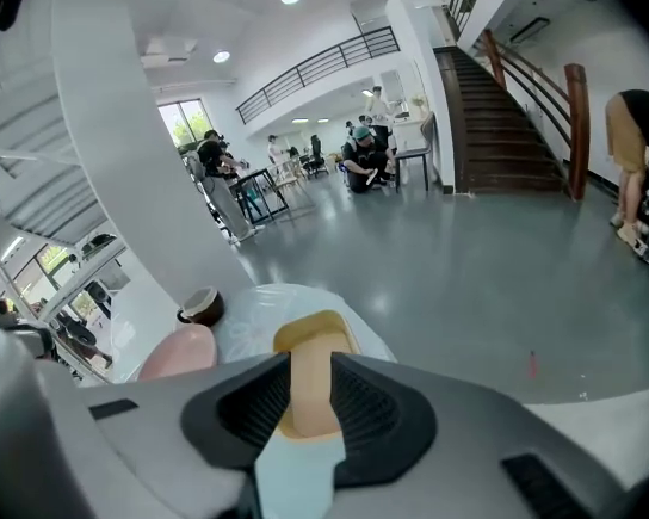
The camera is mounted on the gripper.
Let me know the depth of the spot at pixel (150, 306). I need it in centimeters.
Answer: 55 centimetres
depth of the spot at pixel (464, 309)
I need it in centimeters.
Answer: 68 centimetres
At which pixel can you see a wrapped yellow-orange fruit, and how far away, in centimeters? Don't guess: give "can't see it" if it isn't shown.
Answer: can't see it
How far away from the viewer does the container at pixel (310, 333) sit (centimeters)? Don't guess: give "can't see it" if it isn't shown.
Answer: 29 centimetres
